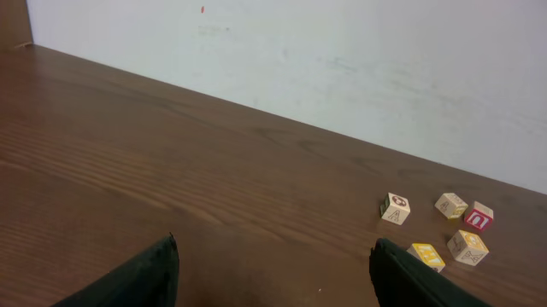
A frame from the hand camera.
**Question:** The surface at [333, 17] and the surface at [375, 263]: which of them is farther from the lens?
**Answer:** The surface at [333, 17].

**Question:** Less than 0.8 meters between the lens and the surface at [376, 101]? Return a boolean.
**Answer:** True

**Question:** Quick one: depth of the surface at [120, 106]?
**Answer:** 0.469 meters.

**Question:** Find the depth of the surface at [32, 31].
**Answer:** 0.571 meters.

